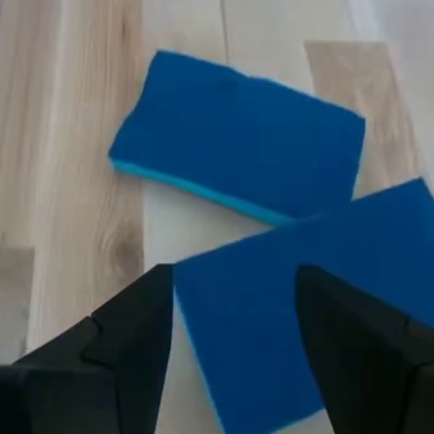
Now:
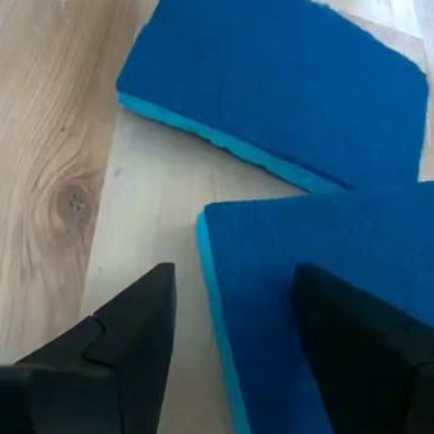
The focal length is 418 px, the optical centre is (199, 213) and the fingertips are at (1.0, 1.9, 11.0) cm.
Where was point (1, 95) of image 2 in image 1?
[65, 190]
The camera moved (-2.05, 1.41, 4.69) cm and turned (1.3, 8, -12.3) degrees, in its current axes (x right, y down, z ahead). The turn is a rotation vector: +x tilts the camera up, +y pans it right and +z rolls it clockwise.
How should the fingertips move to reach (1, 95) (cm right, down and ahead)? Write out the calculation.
Same point in image 1: (65, 190)
Lens distortion: small
With the camera's turn undone = (65, 190) rotated by (-1.3, -8, 12.3) degrees = (6, 162)
Shift in y = 162 − 95 = 67 px
Pixels from centre = 162 − 213 = -51 px
Depth = (focal length × move down − pixels from centre × move ahead) / shift = (418 × 1.41 − (-51) × 4.69) / 67 = (589.38 − (-239.19)) / 67 = 828.57 / 67 = 12.4 cm
Right of the camera = (x − centre x) × depth / focal length = (1 − 199) × 12.4 / 418 = -5.9 cm
Down from the camera = (y − centre y) × depth / focal length = (95 − 213) × 12.4 / 418 = -3.5 cm
From the fingertips = (right, down, depth) − fingertips = (-5.9, -3.5, 12.4) − (1.0, 1.9, 11.0) = (-6.9, -5.4, 1.4) cm
Is that point where the fingertips would close? no
